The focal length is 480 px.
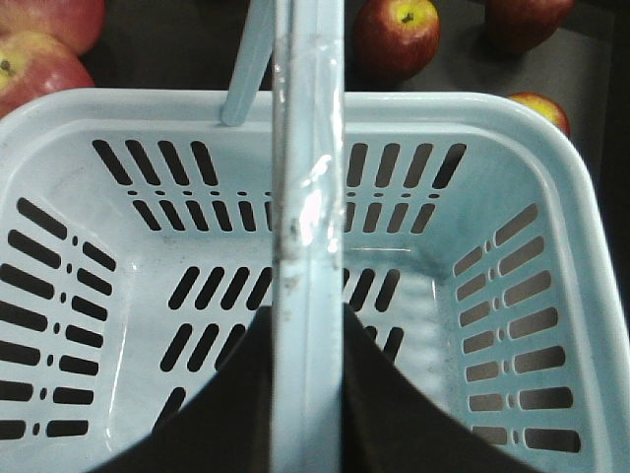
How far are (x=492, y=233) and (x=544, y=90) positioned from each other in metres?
0.274

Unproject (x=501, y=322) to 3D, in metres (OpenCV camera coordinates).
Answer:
(0.107, 0.056, 0.264)

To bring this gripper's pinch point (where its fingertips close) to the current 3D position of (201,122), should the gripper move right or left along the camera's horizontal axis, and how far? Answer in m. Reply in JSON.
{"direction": "left", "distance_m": 0.050}

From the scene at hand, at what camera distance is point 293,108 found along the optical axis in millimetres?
100

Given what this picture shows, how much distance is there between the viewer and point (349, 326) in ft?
0.334

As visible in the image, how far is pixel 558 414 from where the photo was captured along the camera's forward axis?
208 mm

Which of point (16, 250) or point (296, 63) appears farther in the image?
point (16, 250)

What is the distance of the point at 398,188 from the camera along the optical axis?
28.3 centimetres

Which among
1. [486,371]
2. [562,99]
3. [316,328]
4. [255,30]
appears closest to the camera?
[316,328]

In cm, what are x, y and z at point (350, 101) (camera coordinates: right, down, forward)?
(2.3, -5.5, 22.8)

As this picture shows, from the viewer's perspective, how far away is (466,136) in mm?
237

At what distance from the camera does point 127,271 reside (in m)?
0.344

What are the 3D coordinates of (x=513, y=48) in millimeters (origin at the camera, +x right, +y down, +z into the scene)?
(204, -165, 473)

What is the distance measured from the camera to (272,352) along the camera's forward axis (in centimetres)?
9.1

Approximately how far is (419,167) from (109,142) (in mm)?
165

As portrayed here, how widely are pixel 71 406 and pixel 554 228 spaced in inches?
10.86

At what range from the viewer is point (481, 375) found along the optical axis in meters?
0.285

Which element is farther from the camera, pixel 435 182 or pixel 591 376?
pixel 435 182

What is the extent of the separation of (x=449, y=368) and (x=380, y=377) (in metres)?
0.259

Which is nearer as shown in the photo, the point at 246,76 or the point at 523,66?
the point at 246,76

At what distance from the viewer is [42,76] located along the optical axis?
1.141ft

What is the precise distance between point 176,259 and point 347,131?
17.8 centimetres

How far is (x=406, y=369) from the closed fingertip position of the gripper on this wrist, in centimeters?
22.3

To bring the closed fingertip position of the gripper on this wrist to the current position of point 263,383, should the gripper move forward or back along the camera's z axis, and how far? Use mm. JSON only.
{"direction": "back", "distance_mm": 40}

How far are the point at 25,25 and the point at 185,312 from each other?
0.256 metres

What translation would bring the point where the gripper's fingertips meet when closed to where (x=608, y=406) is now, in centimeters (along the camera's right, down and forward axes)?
(11.3, 3.9, 6.1)

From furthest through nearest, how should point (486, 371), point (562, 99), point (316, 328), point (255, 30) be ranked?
point (562, 99), point (486, 371), point (255, 30), point (316, 328)
